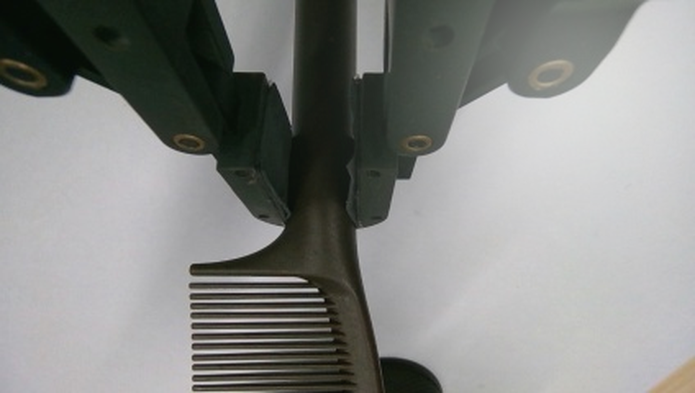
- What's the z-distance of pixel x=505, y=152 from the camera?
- 17.4 centimeters
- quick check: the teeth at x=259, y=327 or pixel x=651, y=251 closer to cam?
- The teeth at x=259, y=327
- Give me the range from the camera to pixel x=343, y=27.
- 9.9 centimeters
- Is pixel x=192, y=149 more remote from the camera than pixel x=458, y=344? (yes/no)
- No
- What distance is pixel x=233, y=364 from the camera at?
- 9.5 centimeters
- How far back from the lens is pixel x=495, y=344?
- 22.0 centimeters
